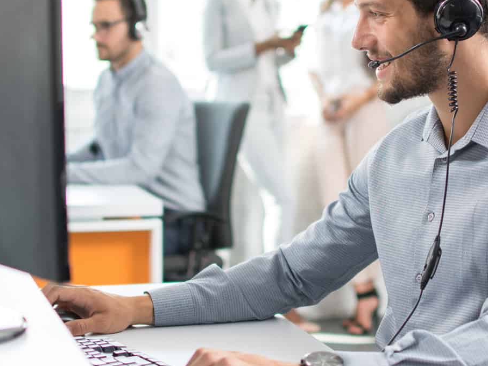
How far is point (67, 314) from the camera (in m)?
1.16
